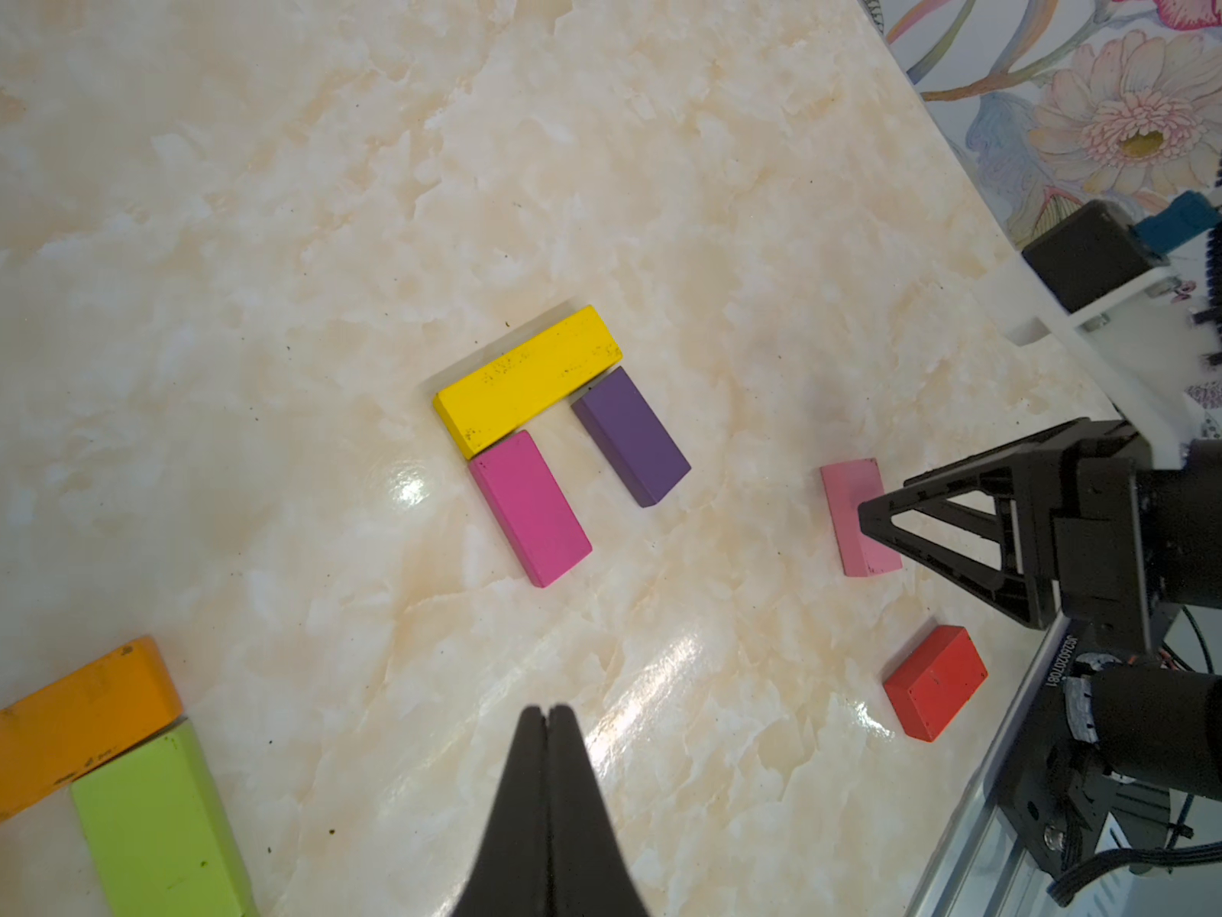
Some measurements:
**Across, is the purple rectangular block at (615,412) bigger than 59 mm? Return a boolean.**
false

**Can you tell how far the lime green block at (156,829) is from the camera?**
15.9 cm

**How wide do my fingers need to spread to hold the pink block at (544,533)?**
3.0 cm

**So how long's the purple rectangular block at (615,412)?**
5.9 cm

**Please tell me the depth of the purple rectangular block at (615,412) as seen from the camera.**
24.5 cm

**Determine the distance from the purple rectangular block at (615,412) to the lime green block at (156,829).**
21.7 cm

